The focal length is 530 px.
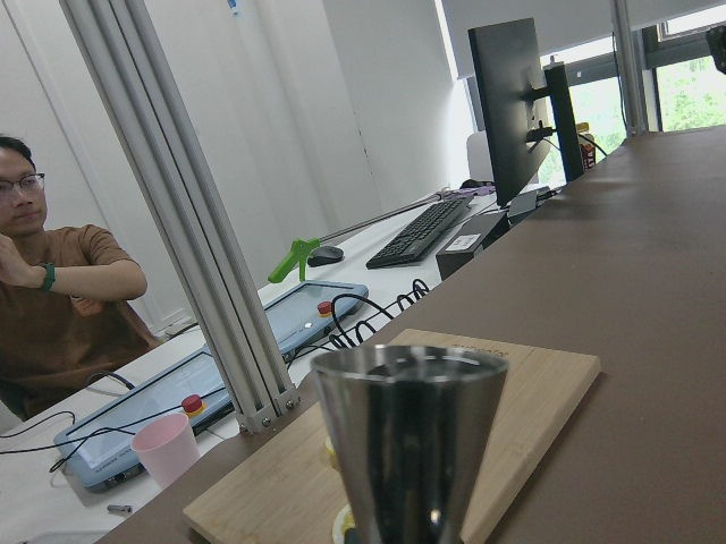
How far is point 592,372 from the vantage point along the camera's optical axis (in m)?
0.49

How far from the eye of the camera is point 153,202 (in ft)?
1.61

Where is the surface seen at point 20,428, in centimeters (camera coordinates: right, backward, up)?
(-66.5, -101.9, -29.9)

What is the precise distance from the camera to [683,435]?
1.318ft

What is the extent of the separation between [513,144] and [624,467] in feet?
2.52

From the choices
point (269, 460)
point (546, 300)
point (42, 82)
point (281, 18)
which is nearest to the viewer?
point (269, 460)

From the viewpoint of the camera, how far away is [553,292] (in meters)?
0.68

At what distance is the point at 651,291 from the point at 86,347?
1.33 meters

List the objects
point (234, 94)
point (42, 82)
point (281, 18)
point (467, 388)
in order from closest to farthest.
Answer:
point (467, 388)
point (42, 82)
point (281, 18)
point (234, 94)

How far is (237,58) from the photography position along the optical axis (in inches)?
101.60

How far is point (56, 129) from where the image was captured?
6.995ft

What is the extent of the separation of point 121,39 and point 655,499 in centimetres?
55.3

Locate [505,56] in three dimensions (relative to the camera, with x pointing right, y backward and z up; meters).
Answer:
(0.275, -1.024, 0.426)

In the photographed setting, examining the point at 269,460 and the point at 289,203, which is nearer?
the point at 269,460

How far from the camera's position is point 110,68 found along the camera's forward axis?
0.46 metres

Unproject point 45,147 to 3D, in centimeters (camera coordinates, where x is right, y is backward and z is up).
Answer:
(-127.7, -211.4, 51.2)

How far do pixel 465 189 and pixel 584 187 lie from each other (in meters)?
0.71

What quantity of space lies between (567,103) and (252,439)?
3.132 feet

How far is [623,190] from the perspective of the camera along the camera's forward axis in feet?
3.20

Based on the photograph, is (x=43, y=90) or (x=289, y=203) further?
(x=289, y=203)

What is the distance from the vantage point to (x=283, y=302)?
46.27 inches

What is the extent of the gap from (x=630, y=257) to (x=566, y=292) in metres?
0.12

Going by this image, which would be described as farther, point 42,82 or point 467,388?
point 42,82
